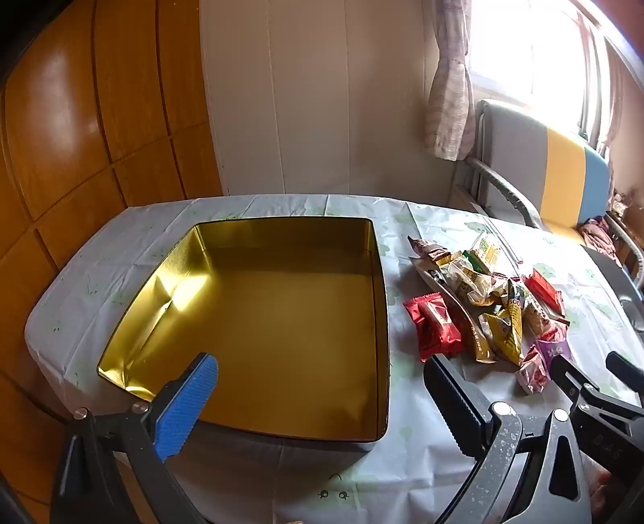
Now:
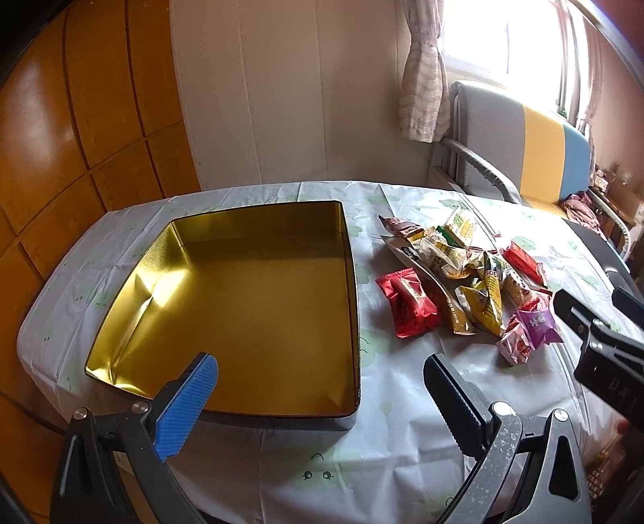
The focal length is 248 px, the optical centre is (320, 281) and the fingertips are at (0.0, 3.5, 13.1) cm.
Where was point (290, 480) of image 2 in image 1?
[304, 498]
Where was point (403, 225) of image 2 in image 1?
[432, 247]
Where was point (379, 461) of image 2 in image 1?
[395, 484]
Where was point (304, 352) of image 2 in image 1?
[327, 371]
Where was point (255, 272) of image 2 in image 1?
[279, 284]
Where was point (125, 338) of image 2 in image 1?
[141, 340]
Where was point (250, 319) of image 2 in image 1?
[273, 333]
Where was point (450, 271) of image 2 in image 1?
[475, 298]
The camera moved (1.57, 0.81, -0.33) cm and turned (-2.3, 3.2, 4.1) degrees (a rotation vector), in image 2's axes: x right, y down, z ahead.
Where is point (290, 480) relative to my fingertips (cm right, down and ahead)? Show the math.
Same point in image 1: (304, 498)
Lens distortion: too large to triangulate
Depth: about 14.4 cm
Right of the camera: about -2.3 cm
Down from the camera: about 15.3 cm
Offset = (right, down, depth) - fingertips = (-2.3, 15.3, 14.4) - (0.0, 3.5, 13.1) = (-2.3, 11.8, 1.3) cm
Between the fingers? no
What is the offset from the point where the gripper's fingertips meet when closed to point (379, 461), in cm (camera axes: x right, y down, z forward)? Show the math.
Same point in image 1: (395, 484)
Lens distortion: too large to triangulate
Depth: about 15.2 cm
Right of the camera: about 4.6 cm
Down from the camera: about 14.0 cm
Offset = (right, down, depth) - fingertips = (4.6, 14.0, 15.2) - (0.0, 3.5, 13.1) = (4.6, 10.5, 2.1) cm
Between the fingers? no
